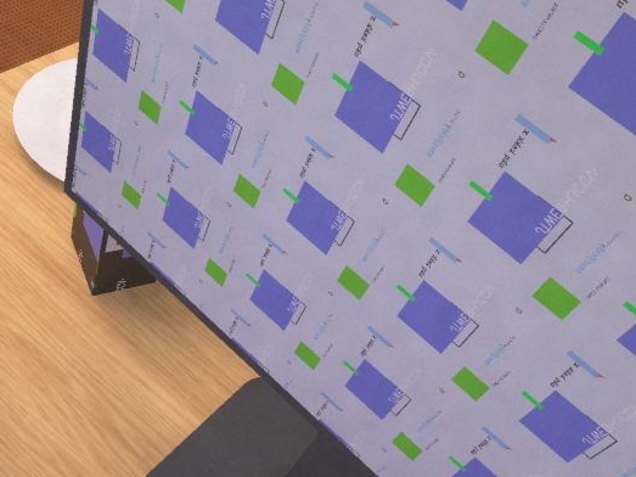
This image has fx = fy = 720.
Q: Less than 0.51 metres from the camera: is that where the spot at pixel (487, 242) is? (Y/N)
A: Y
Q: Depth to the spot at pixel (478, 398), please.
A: Its depth is about 0.391 metres.
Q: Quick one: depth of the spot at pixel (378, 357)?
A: It's roughly 0.424 metres from the lens.
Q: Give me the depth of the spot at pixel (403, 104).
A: About 0.327 metres from the camera.
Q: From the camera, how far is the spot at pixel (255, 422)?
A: The depth is 0.635 metres.
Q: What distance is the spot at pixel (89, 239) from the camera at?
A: 0.641 metres from the camera.
